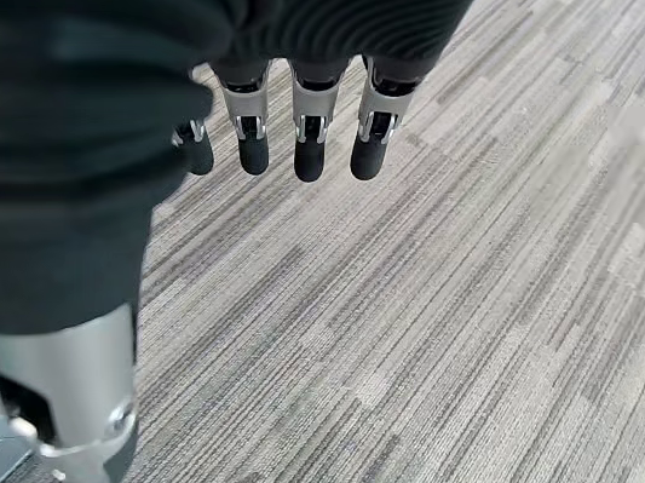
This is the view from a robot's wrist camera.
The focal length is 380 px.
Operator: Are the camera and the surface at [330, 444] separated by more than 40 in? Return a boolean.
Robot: False
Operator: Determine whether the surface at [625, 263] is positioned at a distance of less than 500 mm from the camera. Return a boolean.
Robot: False
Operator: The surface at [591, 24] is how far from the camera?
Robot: 98.3 cm.
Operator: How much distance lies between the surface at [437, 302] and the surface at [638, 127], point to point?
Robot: 60.7 cm.
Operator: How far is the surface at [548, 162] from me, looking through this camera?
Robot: 77.7 cm.
